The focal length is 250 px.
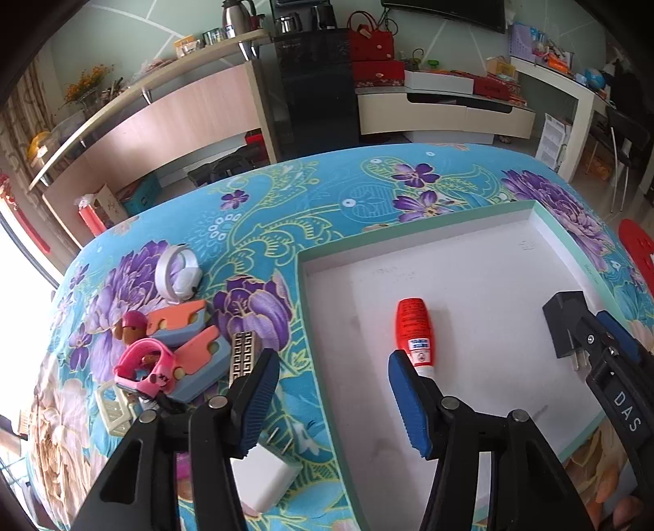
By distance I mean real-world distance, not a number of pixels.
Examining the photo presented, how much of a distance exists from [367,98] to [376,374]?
1.26 m

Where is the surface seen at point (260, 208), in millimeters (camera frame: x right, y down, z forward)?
(-89, -100, 294)

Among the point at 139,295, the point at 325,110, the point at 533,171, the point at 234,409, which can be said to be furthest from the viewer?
the point at 325,110

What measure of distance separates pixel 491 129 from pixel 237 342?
1774mm

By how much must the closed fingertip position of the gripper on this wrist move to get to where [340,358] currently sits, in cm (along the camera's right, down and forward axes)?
(0.6, 1.7, 5.1)

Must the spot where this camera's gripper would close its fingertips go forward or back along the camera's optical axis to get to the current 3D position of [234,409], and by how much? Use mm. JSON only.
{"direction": "back", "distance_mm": 59}

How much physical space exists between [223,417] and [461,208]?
30.3 centimetres

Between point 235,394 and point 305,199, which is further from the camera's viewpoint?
point 305,199

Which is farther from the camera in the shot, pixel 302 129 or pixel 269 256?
pixel 302 129

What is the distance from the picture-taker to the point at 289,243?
258mm

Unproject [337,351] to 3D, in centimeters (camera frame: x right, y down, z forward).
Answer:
(0.4, 4.8, 18.5)

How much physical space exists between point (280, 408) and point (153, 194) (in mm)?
1745

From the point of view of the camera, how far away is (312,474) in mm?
135

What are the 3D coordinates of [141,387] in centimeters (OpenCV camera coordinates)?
(-14.0, 7.3, 13.4)

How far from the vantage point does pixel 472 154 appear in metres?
0.33

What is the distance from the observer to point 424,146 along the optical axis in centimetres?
34.4

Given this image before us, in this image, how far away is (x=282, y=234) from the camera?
266mm

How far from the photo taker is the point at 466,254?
219mm

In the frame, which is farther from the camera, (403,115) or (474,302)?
(403,115)

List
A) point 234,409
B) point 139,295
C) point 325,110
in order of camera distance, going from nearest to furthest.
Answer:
point 234,409
point 139,295
point 325,110

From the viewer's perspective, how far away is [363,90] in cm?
97.3

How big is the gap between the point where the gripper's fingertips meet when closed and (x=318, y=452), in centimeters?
7.8

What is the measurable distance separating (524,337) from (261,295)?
239 mm

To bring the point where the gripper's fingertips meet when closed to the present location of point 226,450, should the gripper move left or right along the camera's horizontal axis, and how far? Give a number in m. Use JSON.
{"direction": "left", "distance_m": 0.031}

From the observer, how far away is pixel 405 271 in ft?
0.71

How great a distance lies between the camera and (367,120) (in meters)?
1.05

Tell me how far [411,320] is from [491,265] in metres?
0.12
